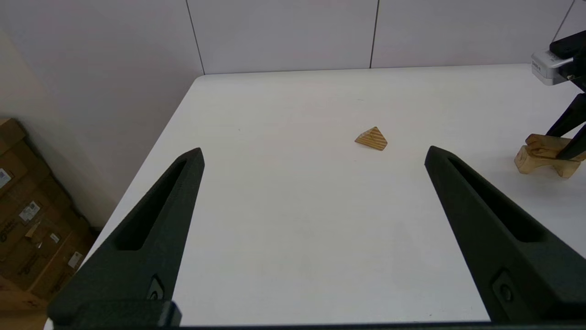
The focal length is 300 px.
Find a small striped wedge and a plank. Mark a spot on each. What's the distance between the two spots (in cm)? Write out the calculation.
Small striped wedge: at (371, 138), depth ≈ 47.7 cm
Plank: at (550, 143), depth ≈ 38.6 cm
Difference across the image ≈ 21.4 cm
Depth difference = 47.7 - 38.6 = 9.1 cm
Straight-line distance = √(difference across the image² + depth difference²) = √(21.4² + 9.1²) = 23.3 cm
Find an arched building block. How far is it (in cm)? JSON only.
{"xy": [530, 163], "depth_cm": 39.9}
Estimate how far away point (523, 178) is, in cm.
40.7
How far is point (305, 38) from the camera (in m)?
0.67
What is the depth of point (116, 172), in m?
0.96
